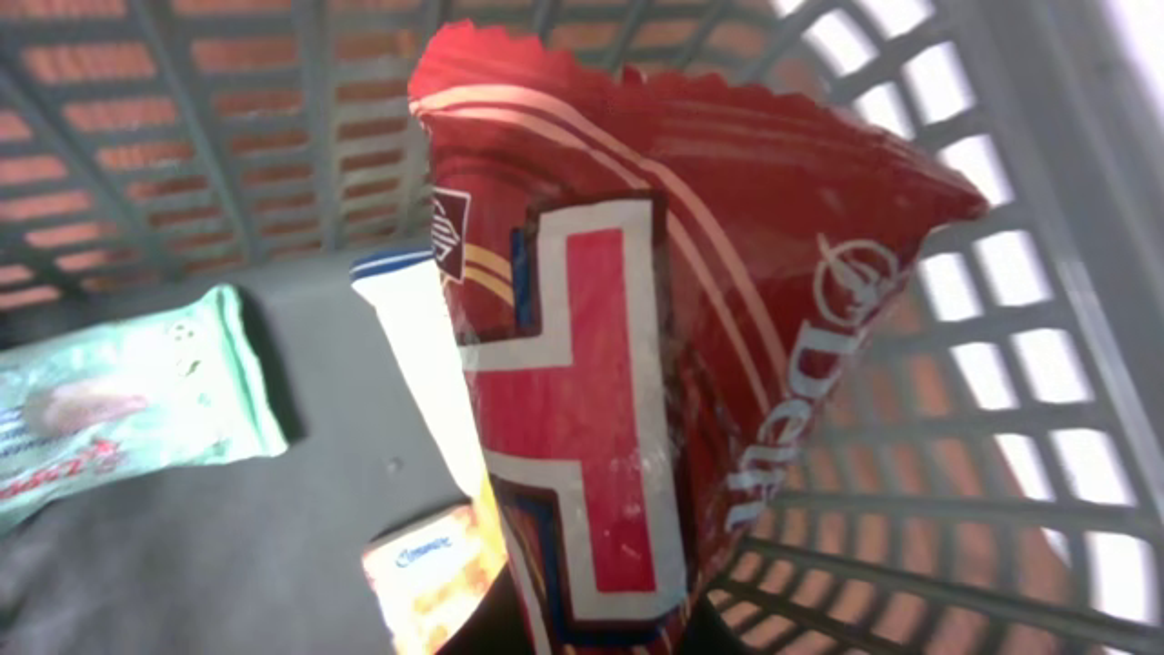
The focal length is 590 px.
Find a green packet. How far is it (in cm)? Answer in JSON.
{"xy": [135, 393], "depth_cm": 25.0}
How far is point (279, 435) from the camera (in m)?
0.27
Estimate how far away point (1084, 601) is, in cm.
19.3
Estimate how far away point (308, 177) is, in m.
0.24
